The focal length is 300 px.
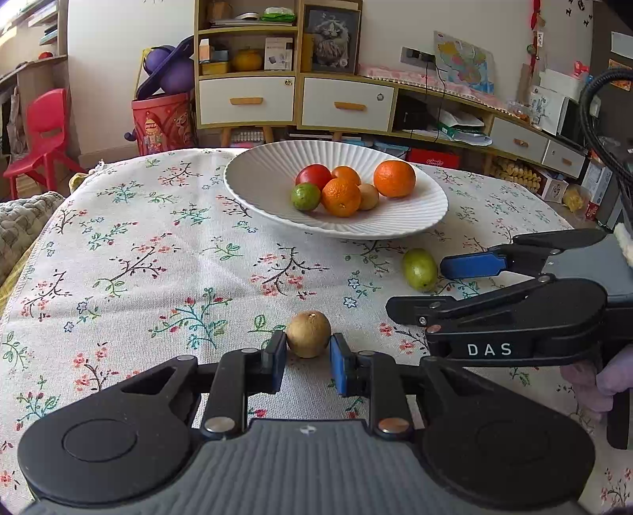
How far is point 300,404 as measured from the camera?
13.9cm

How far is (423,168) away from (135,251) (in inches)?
16.77

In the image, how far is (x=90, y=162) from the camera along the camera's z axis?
116.2 centimetres

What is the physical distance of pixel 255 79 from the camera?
88.9 cm

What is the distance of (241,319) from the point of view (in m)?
0.177

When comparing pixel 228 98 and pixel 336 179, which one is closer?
pixel 336 179

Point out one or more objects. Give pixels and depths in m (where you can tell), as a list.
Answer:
- red chair (44,130)
- green oval fruit (419,269): 0.202 m
- white ribbed plate (257,186): 0.261 m
- small brown fruit (308,333): 0.147 m

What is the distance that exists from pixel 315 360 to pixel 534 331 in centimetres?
11.3

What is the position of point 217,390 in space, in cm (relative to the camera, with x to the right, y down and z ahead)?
(-2.6, 3.3, 7.6)

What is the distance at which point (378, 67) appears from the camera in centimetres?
102.0

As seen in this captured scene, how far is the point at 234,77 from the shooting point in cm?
87.3

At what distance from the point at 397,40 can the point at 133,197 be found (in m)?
1.375

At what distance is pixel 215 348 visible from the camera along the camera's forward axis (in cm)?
16.0

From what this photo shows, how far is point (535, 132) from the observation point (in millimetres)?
1093

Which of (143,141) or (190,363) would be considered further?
(143,141)

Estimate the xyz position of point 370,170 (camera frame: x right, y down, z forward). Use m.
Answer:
(0.072, -0.115, 0.320)

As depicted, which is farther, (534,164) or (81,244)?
(534,164)

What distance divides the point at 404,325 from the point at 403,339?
12mm
